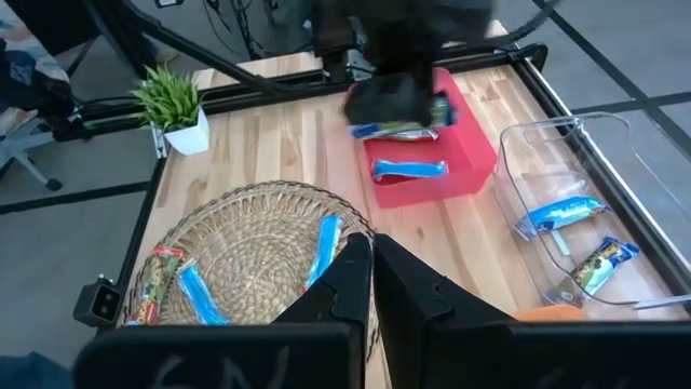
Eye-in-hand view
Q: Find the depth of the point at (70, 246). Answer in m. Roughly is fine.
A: 1.6
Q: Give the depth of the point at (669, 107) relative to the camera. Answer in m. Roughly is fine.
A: 1.7
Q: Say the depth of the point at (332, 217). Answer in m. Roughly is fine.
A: 0.5
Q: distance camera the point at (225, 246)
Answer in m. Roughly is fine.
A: 0.5
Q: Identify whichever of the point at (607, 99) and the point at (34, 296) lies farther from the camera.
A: point at (607, 99)
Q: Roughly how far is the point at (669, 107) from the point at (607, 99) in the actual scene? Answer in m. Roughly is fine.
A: 0.3
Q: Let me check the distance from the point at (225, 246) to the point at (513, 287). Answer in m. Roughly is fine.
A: 0.4
